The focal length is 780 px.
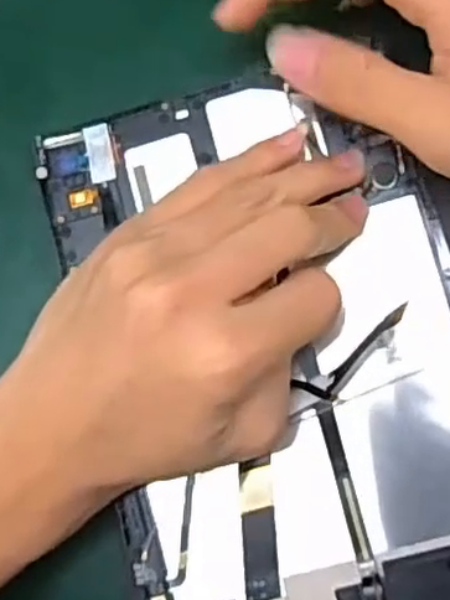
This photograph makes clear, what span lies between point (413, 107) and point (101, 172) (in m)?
0.130

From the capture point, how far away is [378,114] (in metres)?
0.261

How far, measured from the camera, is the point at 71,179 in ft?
1.053

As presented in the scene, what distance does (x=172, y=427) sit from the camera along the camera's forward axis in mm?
251

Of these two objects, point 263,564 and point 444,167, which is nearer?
point 444,167

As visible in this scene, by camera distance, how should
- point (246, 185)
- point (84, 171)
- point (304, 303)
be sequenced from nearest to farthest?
point (304, 303) < point (246, 185) < point (84, 171)

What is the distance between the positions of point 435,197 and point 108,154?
0.434 ft

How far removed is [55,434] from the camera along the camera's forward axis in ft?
0.884

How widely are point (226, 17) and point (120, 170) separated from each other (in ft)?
0.242

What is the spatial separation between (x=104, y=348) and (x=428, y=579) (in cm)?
14.8

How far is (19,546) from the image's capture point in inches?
10.96

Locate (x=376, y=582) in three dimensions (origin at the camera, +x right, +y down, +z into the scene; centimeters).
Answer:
(5.6, 10.4, 29.0)

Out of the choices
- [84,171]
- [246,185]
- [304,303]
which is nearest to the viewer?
[304,303]

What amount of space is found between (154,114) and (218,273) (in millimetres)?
105

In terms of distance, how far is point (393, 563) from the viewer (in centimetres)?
29.1

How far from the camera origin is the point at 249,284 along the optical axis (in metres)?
0.248

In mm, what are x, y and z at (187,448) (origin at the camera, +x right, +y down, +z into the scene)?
(-12, 48, 257)

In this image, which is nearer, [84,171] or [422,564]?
[422,564]

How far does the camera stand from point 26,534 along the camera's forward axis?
0.909ft

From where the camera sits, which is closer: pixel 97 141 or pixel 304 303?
pixel 304 303

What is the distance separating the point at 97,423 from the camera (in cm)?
26.3

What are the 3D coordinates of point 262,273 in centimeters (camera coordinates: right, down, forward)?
(1.2, -0.9, 25.0)
